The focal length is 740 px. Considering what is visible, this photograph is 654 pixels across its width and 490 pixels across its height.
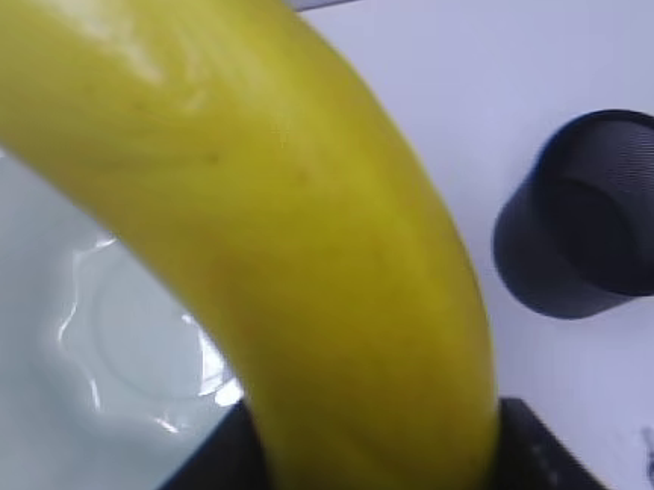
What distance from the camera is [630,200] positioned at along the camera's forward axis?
36.6cm

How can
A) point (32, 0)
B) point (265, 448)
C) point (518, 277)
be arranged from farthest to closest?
point (518, 277), point (265, 448), point (32, 0)

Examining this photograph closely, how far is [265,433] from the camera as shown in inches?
3.96

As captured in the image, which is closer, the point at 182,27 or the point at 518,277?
the point at 182,27

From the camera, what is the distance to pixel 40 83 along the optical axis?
78mm

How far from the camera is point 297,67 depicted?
85 mm

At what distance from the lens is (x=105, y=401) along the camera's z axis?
398 mm

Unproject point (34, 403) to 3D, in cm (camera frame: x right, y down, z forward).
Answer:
(-14.8, 8.0, 38.6)

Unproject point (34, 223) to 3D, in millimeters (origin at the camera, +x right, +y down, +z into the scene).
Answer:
(-149, -11, 390)

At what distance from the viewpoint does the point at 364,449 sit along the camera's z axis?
0.091m

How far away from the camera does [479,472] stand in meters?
0.099

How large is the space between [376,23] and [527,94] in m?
0.099

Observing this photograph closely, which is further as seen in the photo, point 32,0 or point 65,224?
point 65,224

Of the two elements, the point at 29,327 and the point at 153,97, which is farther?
the point at 29,327

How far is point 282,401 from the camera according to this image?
91 mm

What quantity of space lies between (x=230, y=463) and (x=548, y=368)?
331 millimetres

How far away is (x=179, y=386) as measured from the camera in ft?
1.303

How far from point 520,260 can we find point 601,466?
0.124 m

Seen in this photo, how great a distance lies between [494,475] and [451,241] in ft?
0.112

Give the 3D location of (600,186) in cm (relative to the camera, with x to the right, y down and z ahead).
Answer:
(14.2, -3.0, 38.1)

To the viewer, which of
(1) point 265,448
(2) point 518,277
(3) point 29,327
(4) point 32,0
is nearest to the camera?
(4) point 32,0

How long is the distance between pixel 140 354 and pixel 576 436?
0.770 feet

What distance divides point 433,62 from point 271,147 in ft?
1.238
